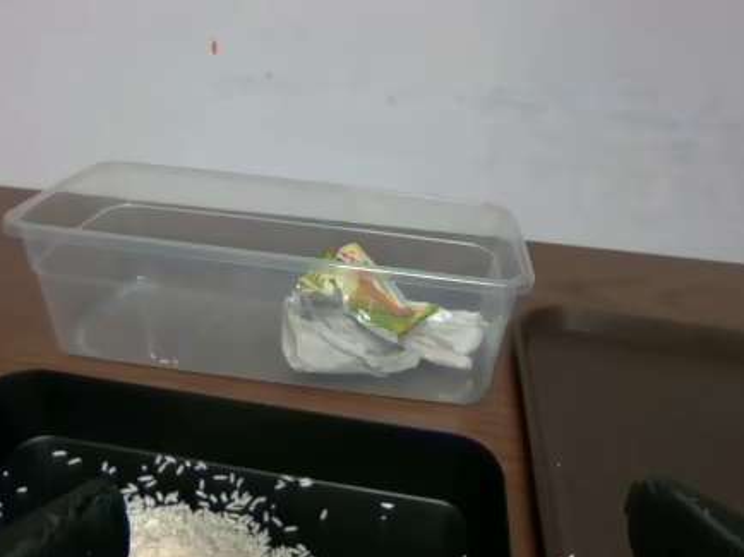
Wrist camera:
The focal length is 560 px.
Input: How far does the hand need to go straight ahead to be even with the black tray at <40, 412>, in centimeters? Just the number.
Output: 17.9
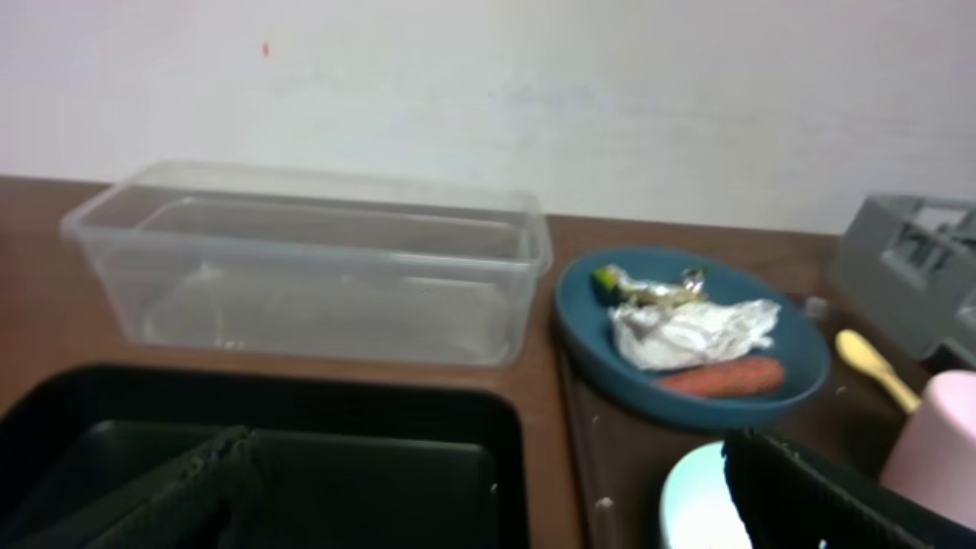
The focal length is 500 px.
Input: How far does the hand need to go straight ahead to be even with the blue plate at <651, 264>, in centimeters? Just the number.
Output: 35.8
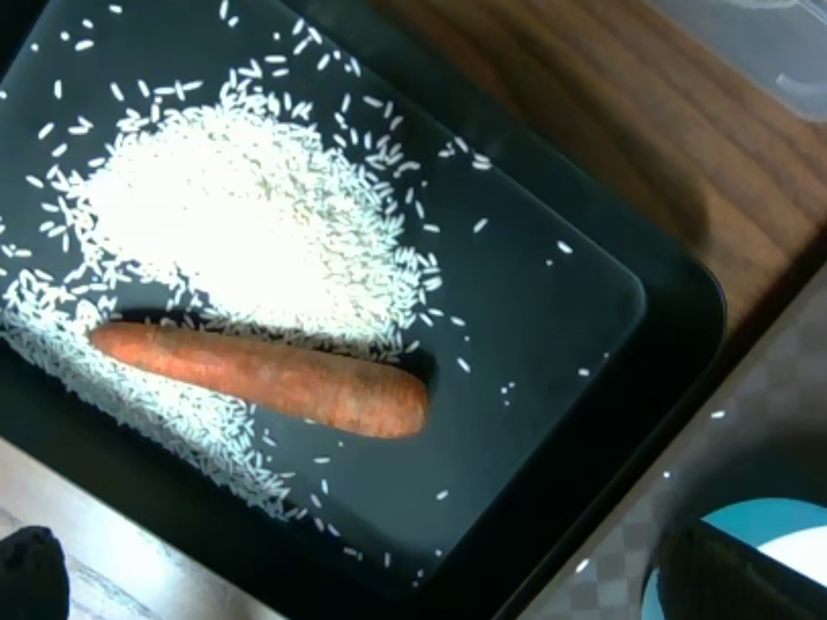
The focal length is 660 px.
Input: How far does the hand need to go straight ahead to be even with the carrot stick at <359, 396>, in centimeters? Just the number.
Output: 13.5
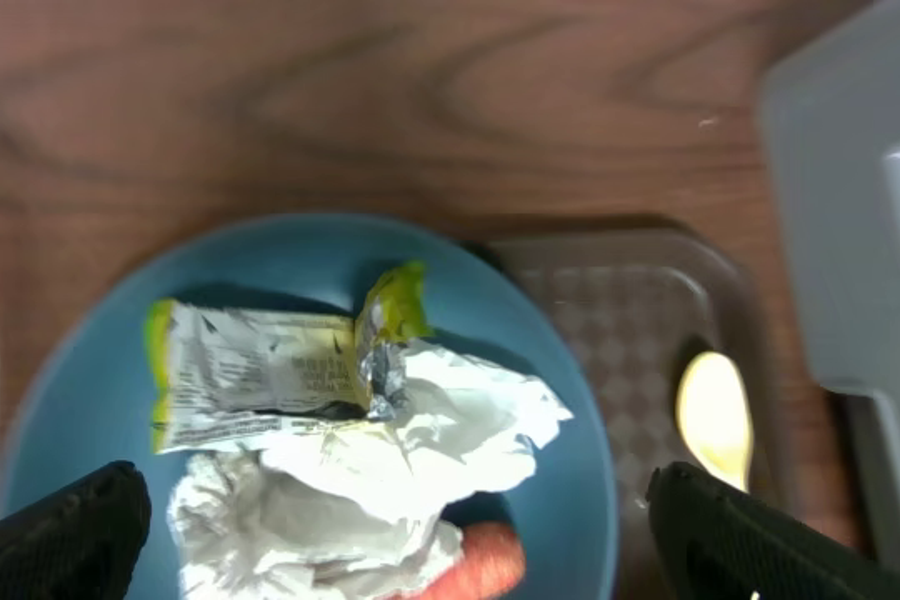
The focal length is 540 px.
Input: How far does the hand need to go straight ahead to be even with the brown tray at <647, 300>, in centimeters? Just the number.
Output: 15.9
